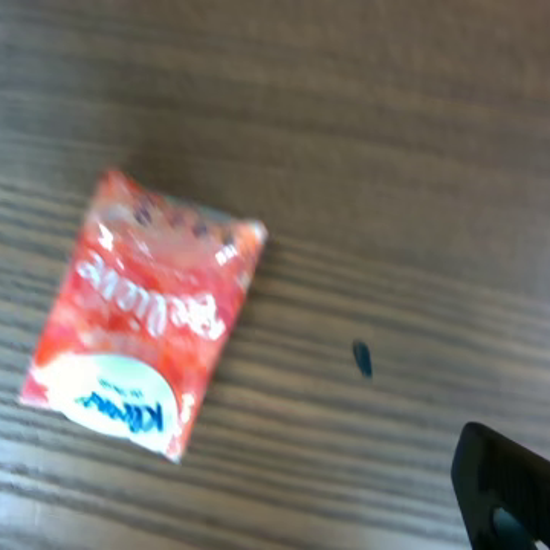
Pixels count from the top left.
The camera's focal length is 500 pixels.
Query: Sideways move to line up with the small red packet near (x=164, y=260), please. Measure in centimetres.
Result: left by 1.1
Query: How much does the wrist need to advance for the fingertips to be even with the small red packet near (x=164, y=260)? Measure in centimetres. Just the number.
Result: 5.3
